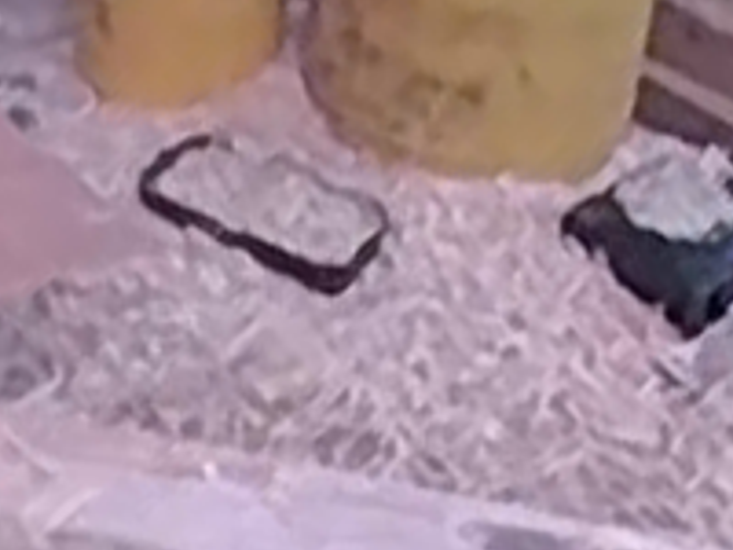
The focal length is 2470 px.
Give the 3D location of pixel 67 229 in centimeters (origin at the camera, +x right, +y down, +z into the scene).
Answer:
(-10.9, -1.7, 90.8)

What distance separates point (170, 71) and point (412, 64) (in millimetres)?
114

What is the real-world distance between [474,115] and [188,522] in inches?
13.65

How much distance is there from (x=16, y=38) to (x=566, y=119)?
0.258 metres

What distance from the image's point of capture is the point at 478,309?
1.018 m

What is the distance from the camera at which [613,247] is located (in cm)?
104.0

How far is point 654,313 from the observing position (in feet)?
3.384

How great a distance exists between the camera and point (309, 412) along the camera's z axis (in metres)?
0.974

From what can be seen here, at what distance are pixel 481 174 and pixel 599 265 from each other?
0.066 metres

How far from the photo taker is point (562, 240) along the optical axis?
1048 mm

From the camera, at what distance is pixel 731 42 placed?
1.233 metres

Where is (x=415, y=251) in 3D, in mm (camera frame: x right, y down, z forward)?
(21, -10, 1030)

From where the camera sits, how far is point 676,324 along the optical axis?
40.57 inches

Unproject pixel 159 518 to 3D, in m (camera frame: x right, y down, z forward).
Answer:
(-0.062, 0.073, 0.740)

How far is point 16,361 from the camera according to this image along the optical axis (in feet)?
3.170

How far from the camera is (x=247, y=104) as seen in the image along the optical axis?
108.2 cm

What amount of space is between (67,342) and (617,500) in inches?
8.87
